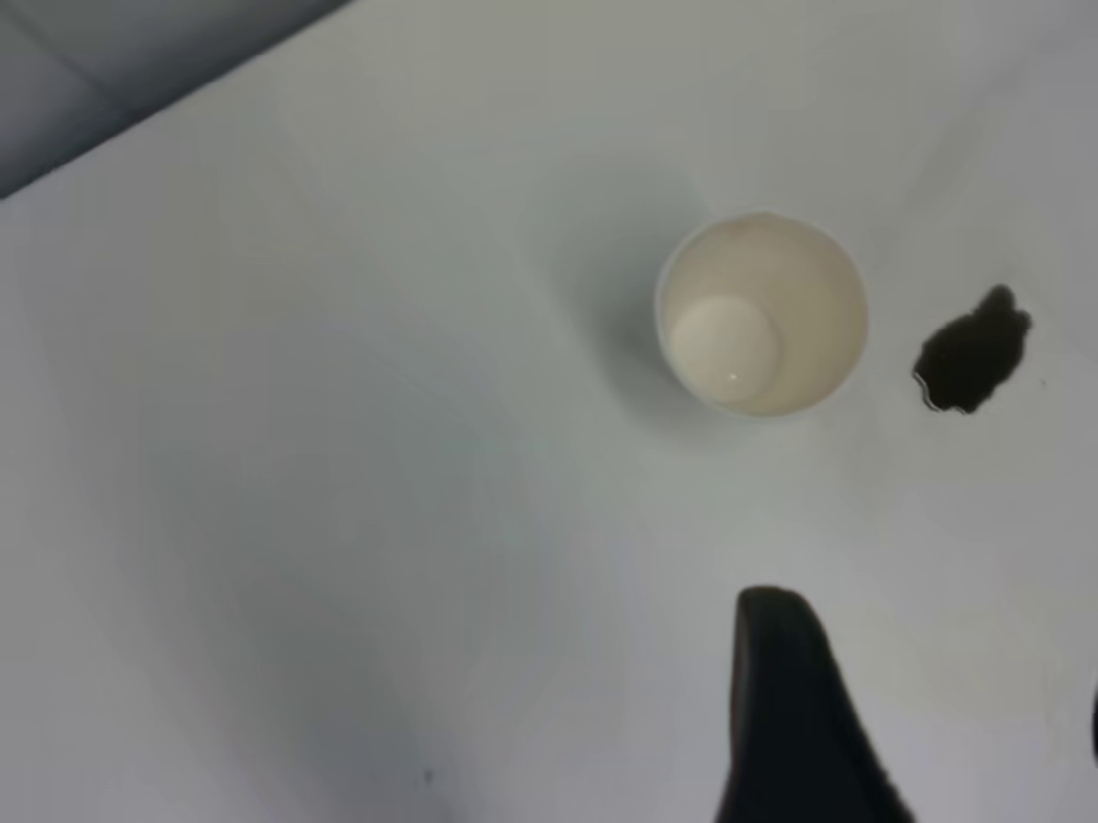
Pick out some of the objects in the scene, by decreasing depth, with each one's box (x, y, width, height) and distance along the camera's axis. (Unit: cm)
1. dark liquid spill: [913, 285, 118, 128], 54.9 cm
2. white paper cup: [655, 213, 213, 205], 54.2 cm

